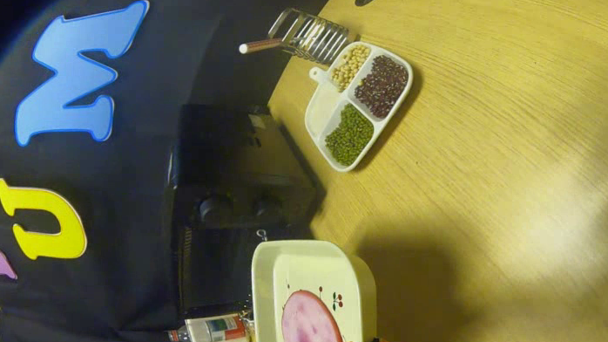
Between the electric oven at (233, 209) and point (487, 153), the distance is 11 inches.
The distance from the camera to the electric oven at (233, 209) is 13 inches.
The Euclidean distance from point (457, 233) to point (437, 130) measures 4 inches.
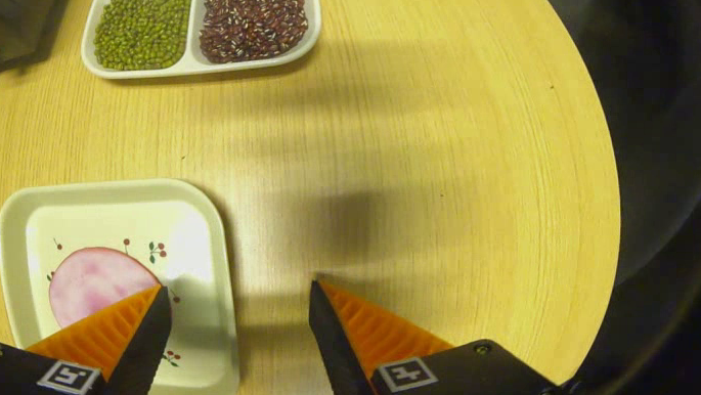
Between the table at (419, 116) and the pink round slice at (95, 283), the distance is 8 inches.
The distance from the camera to the divided tray at (204, 2) is 6 inches.
The Euclidean distance from the square cream plate at (193, 361) to the divided tray at (204, 2) measures 10 inches.
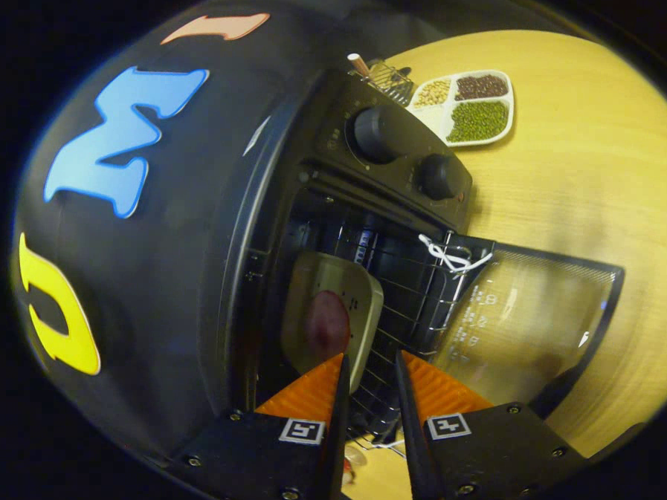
Between the black electric oven at (333, 142) and point (487, 146), the distance is 8 inches.
The distance from the camera to the black electric oven at (333, 142) is 4 inches.
The Euclidean distance from point (456, 150) to point (394, 103) measures 6 inches.
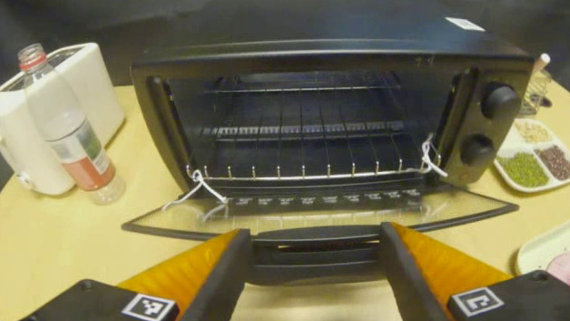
Between point (420, 61) and point (396, 231), the distance is 5 inches.
The distance from the camera to point (420, 61) is 7 inches.
The Euclidean distance from point (140, 255) to point (528, 127) measures 23 inches.
